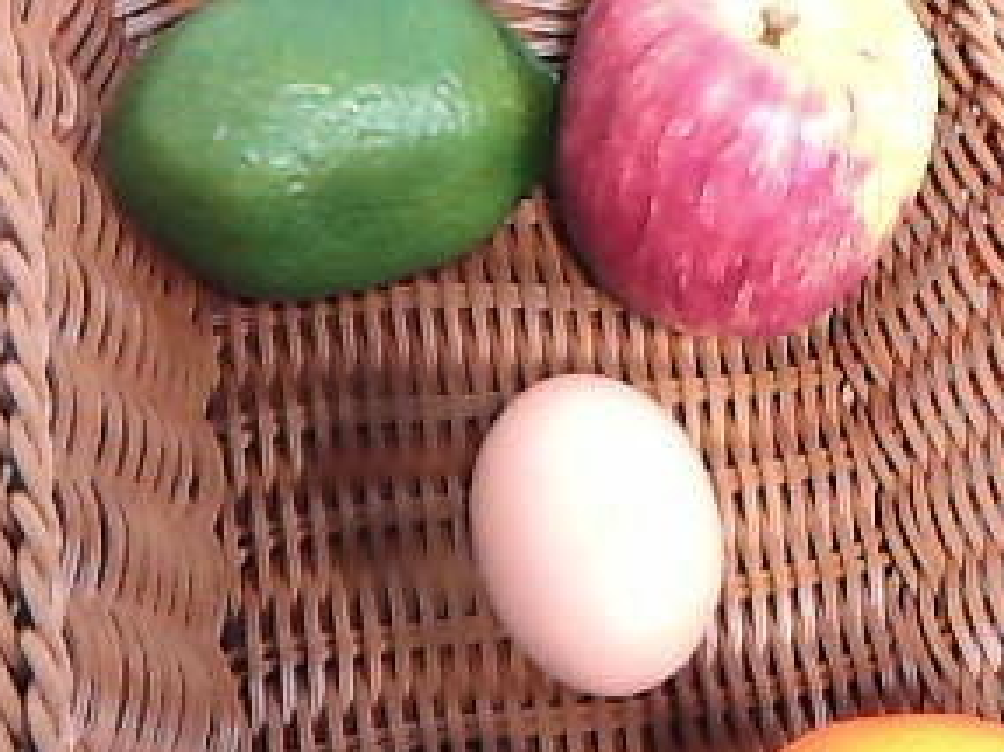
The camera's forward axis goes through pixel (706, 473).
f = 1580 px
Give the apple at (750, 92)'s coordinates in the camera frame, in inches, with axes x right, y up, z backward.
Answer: (0.3, 2.6, -10.8)
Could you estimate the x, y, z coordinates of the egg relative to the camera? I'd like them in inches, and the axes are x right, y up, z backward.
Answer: (-0.7, -0.3, -10.5)
